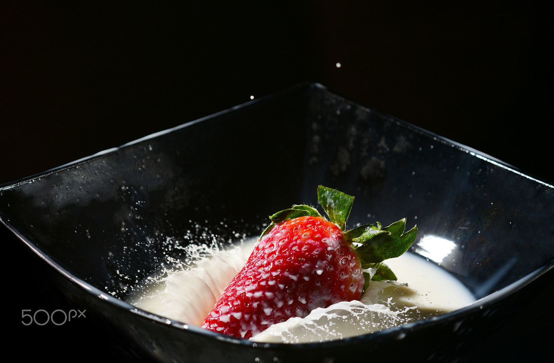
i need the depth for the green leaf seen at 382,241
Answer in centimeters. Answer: 17.8 cm
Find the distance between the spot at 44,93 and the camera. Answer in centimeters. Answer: 24.7 cm
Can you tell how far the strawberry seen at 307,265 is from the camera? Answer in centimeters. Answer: 17.4 cm
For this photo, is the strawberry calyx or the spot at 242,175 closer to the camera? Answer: the strawberry calyx
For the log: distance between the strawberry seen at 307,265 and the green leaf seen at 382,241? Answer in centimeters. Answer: 1.7 cm
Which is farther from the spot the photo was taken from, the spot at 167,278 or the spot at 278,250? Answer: the spot at 167,278
